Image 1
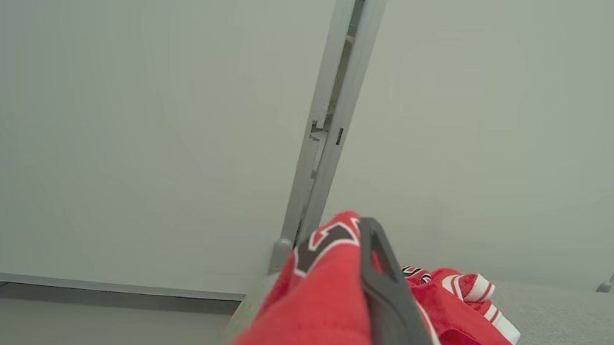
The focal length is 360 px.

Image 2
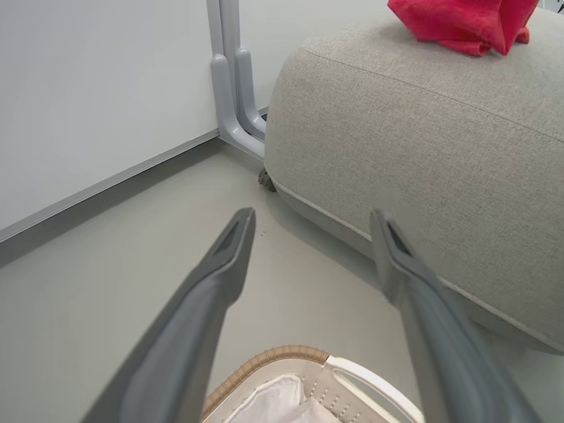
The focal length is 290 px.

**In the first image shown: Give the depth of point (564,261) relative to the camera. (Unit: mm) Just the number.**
933

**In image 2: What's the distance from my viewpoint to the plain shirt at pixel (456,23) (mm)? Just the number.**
289

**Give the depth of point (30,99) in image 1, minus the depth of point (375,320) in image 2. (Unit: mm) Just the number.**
185

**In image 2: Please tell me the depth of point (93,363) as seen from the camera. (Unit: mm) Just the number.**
393

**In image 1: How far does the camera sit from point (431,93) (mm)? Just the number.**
718

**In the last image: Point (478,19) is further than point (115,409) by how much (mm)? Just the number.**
222

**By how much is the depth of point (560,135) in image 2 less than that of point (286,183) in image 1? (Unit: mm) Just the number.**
508

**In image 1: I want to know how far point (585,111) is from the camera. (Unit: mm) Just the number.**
774

